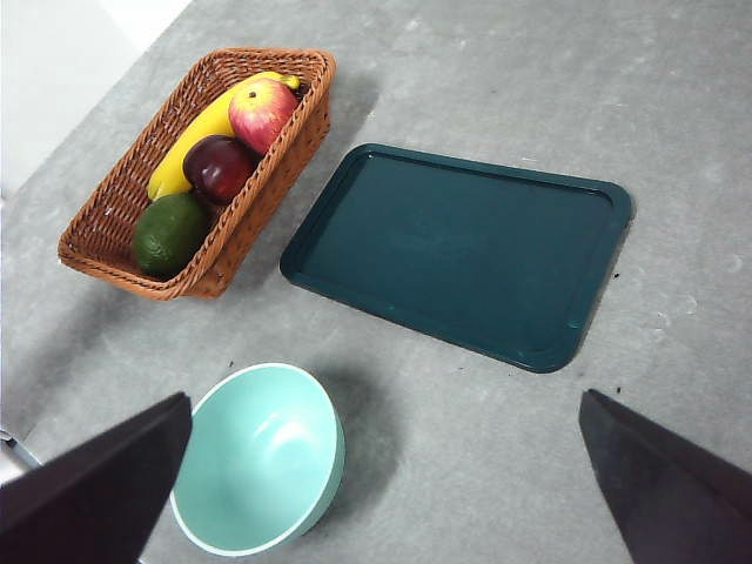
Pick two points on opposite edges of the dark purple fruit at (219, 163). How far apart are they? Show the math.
Real size ~ 6.4 cm
Edges: (197, 193), (238, 140)
Size in the image = sqrt((238 - 197)**2 + (193 - 140)**2) = 67 px
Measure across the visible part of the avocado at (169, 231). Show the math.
Real size ~ 7.8 cm
Edges: (142, 268), (194, 199)
Size in the image = sqrt((194 - 142)**2 + (268 - 199)**2) = 86 px
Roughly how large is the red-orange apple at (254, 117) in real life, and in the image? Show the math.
Real size ~ 6.8 cm
Edges: (239, 138), (281, 81)
Size in the image = sqrt((281 - 239)**2 + (138 - 81)**2) = 71 px
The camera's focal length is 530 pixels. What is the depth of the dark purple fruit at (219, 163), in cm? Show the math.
Distance from the camera = focal length * real size / size in the image = 530 * 6.4 / 67 = 50.6 cm
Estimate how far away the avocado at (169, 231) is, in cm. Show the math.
Distance from the camera = focal length * real size / size in the image = 530 * 7.8 / 86 = 48.1 cm
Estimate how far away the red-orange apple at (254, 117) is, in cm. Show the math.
Distance from the camera = focal length * real size / size in the image = 530 * 6.8 / 71 = 50.8 cm
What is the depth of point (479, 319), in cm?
39.2
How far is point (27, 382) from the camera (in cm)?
52.3
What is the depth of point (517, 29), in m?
0.545
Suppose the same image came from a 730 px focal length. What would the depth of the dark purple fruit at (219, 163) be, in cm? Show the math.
Distance from the camera = focal length * real size / size in the image = 730 * 6.4 / 67 = 69.7 cm
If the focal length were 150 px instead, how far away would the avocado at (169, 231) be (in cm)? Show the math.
Distance from the camera = focal length * real size / size in the image = 150 * 7.8 / 86 = 13.6 cm
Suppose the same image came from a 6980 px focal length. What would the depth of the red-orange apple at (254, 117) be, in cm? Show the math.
Distance from the camera = focal length * real size / size in the image = 6980 * 6.8 / 71 = 668.5 cm
